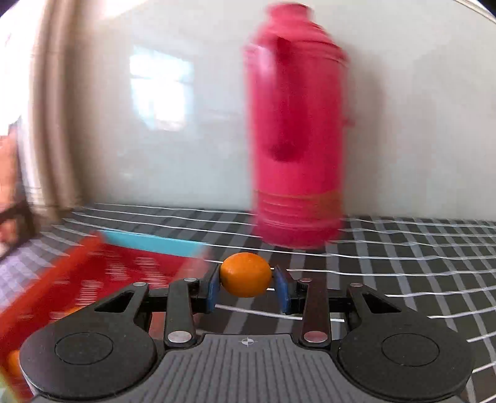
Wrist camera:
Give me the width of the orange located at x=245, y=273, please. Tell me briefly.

Measured across, the orange located at x=245, y=273 comes to 27 mm.

